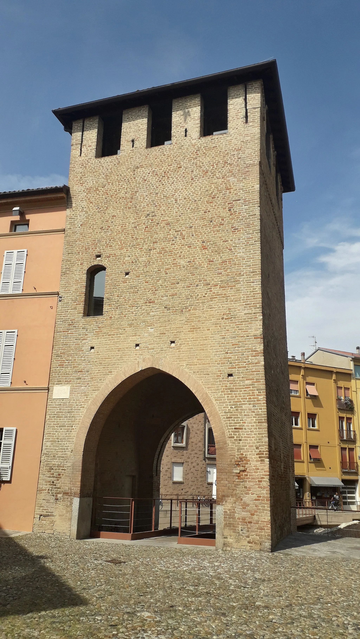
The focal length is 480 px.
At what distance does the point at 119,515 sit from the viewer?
536 inches

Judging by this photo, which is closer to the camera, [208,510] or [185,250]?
[185,250]

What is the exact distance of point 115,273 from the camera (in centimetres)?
1294

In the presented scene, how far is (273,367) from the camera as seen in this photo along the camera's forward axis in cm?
1222

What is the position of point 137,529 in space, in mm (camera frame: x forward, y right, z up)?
(14492, -1291, -6325)

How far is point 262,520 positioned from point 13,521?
5.96 metres

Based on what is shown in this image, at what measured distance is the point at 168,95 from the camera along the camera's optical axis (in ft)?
45.9

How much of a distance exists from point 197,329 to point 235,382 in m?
1.63

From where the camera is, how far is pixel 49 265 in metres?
13.6

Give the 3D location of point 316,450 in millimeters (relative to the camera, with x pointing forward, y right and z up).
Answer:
(32750, 9276, -8876)

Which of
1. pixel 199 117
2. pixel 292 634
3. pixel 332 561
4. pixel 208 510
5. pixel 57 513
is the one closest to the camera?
pixel 292 634

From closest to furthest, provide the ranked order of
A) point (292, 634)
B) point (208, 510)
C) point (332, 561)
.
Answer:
1. point (292, 634)
2. point (332, 561)
3. point (208, 510)

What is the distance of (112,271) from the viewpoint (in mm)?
13000

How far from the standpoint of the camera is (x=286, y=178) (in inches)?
699

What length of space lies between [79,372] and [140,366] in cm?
169

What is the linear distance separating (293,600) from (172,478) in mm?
25137

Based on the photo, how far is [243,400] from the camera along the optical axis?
10531mm

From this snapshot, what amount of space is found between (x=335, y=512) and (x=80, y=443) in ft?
64.5

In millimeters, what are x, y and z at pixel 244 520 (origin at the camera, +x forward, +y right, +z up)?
(9828, 1319, -4092)

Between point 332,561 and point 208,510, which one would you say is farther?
point 208,510

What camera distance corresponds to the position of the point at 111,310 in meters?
12.6

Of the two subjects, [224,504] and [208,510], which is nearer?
[224,504]

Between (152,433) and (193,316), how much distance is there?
18.2 ft
